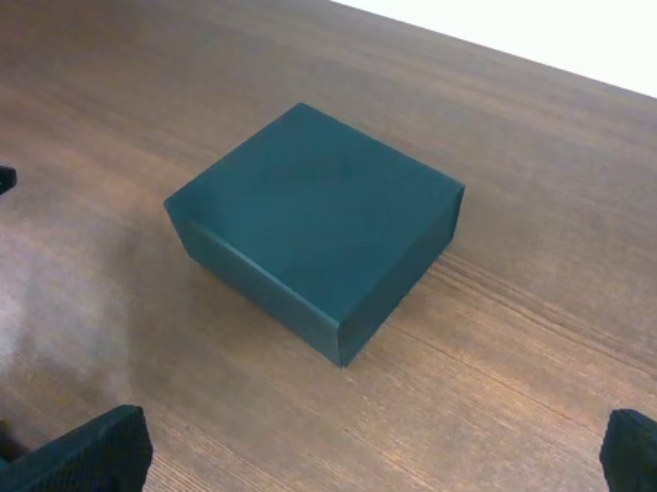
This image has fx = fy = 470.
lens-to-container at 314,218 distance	40.9 cm.
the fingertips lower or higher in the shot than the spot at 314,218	Lower.
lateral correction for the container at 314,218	Left.
